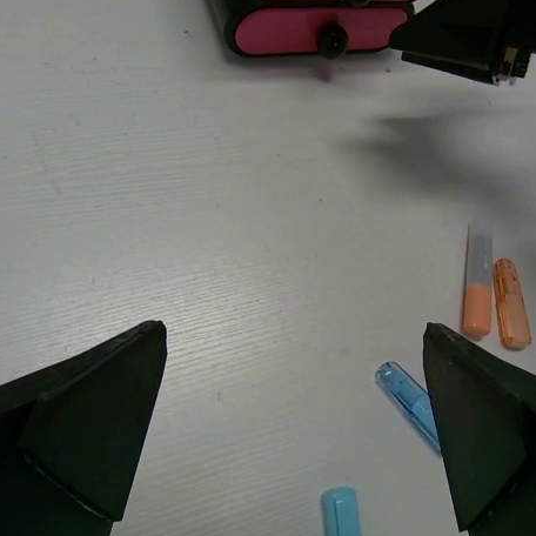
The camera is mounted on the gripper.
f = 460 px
Query: what's the side-to-side gap from the fingers to the translucent blue marker at 392,376
Roughly is fine.
Result: right 70 millimetres
Query: Please report the distance between the lens and the translucent blue marker at 392,376. Roughly is fine.
Result: approximately 364 millimetres
